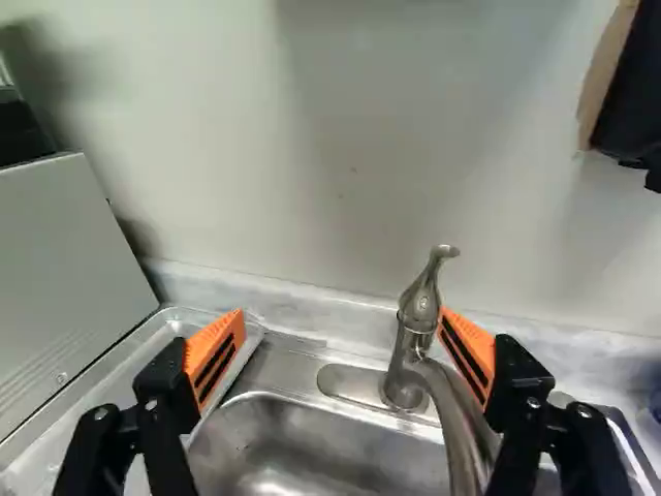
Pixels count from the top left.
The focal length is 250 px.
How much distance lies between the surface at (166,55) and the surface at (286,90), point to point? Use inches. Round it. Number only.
7
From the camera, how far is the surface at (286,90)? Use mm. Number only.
293
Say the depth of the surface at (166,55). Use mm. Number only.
304
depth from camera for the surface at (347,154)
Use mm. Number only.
313
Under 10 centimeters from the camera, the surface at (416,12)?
no
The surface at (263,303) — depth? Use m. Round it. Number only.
0.46
